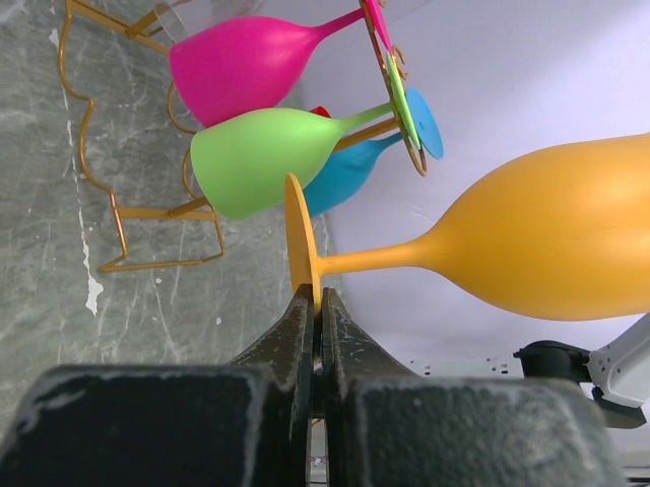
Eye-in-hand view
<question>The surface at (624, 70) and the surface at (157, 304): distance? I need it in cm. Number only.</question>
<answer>88.1</answer>
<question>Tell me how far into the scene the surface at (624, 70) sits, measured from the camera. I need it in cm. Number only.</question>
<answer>72.0</answer>
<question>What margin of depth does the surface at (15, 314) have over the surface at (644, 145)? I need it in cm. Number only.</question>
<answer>17.9</answer>
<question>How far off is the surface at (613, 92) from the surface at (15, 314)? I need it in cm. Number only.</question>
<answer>95.7</answer>
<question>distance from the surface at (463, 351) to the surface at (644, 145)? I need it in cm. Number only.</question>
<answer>76.4</answer>
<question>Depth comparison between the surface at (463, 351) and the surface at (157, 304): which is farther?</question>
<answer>surface at (463, 351)</answer>
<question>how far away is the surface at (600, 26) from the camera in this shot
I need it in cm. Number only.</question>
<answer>73.6</answer>
